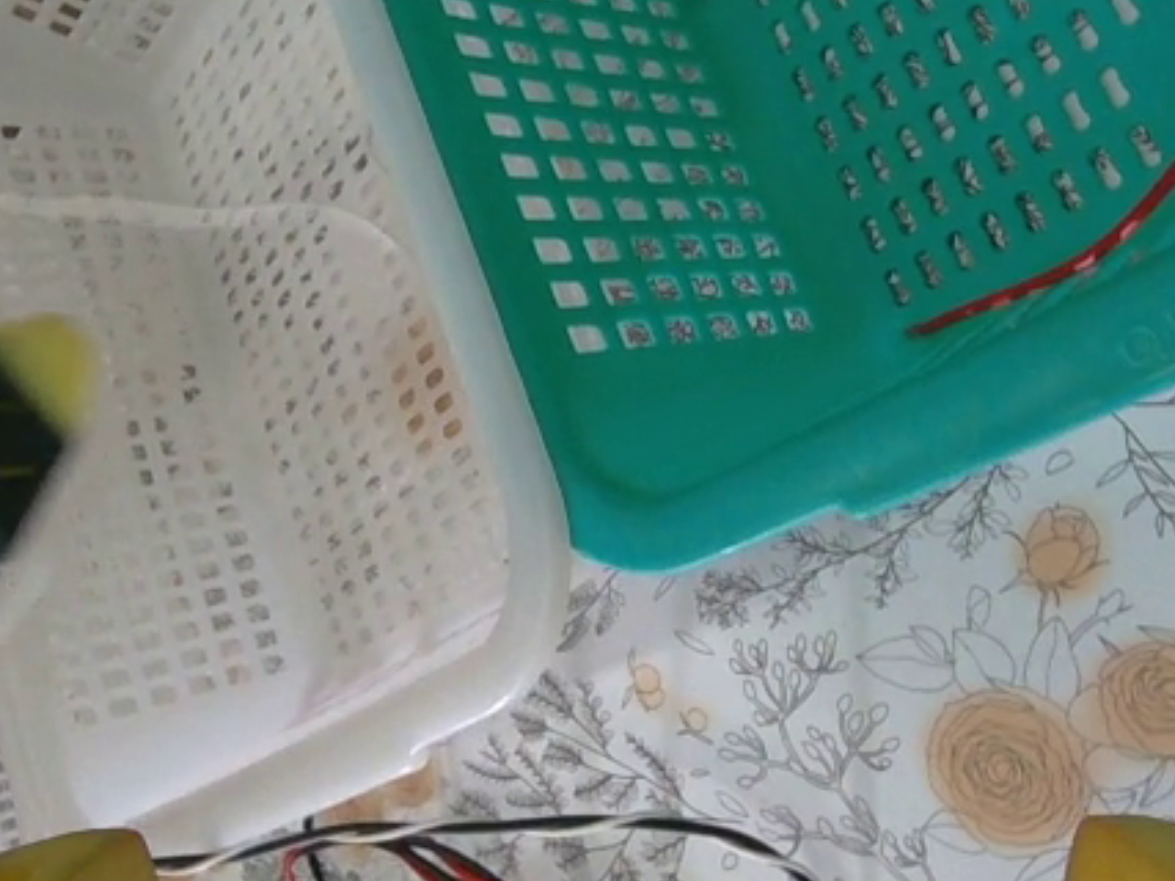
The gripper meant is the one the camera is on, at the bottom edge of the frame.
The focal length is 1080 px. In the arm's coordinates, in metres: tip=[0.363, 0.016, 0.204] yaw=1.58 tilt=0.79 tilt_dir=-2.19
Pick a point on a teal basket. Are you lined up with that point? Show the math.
Teal basket: at (972, 17)
Where the gripper would land, going straight down: (1142, 608)
Gap right in the picture ≈ -0.034 m
Gap up in the picture ≈ 0.139 m
Picture right, in the arm's axes = (cos(yaw), sin(yaw)) = (cos(1.58), sin(1.58)) = (-0.009, 1.000)
Picture up, in the arm's axes = (-sin(yaw), cos(yaw)) = (-1.000, -0.009)
Move = gap right × picture right + gap up × picture up = -0.034 × (-0.009, 1.000) + 0.139 × (-1.000, -0.009) = (-0.139, -0.035) m
New position = tip + move = (0.363, 0.016) + (-0.139, -0.035) = (0.224, -0.019) m
Length of the move = √((-0.139)² + (-0.035)²) = 0.143 m
Lined up (within 0.02 m)? 0.143 ≥ 0.02, so no
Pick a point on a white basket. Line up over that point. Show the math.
White basket: at (295, 574)
Where the gripper would land, going straight down: (1142, 608)
Gap right in the picture ≈ -0.302 m
Gap up in the picture ≈ -0.007 m, after correcting for the viewing angle (in raw pixels, the point is above the landing spot)
Picture right, in the arm's axes = (cos(yaw), sin(yaw)) = (cos(1.58), sin(1.58)) = (-0.009, 1.000)
Picture up, in the arm's axes = (-sin(yaw), cos(yaw)) = (-1.000, -0.009)
Move = gap right × picture right + gap up × picture up = -0.302 × (-0.009, 1.000) + (-0.007) × (-1.000, -0.009) = (0.010, -0.302) m
New position = tip + move = (0.363, 0.016) + (0.010, -0.302) = (0.373, -0.286) m
Length of the move = √(0.010² + (-0.302)²) = 0.302 m
Already lined up (within 0.02 m)? 0.302 ≥ 0.02, so no
